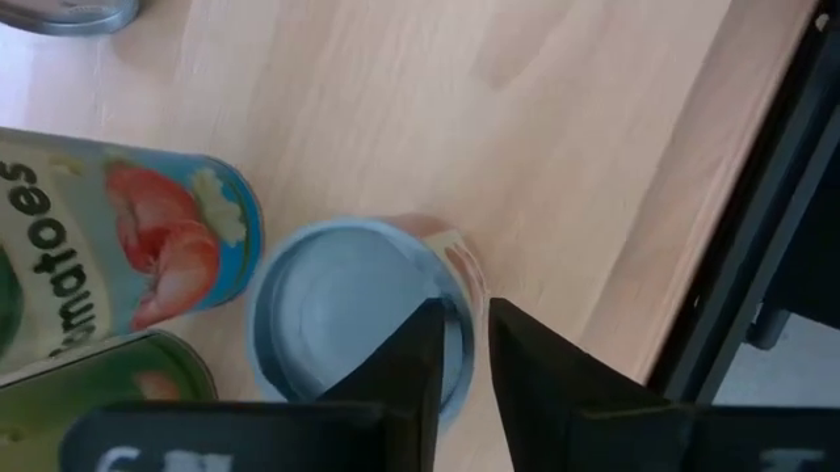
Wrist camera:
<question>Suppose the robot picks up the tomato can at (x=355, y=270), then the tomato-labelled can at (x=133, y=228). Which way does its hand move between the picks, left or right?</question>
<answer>Left</answer>
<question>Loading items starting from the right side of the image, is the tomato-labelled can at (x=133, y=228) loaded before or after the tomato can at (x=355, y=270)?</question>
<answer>After</answer>
